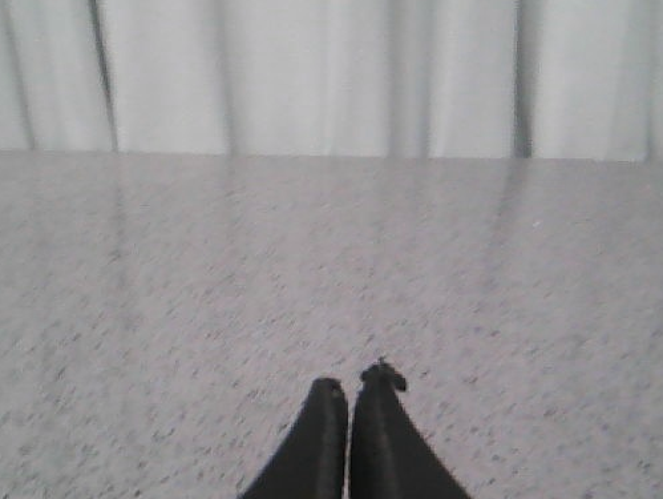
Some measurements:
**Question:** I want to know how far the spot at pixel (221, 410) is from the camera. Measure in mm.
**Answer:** 266 mm

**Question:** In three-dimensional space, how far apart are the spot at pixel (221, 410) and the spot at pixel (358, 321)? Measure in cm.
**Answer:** 9.6 cm

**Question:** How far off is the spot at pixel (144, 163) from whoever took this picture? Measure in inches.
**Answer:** 22.8 in

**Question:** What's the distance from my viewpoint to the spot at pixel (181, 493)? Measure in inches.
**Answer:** 8.8 in

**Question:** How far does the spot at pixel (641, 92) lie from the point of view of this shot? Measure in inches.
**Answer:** 26.5 in

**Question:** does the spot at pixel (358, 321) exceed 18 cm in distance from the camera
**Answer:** yep

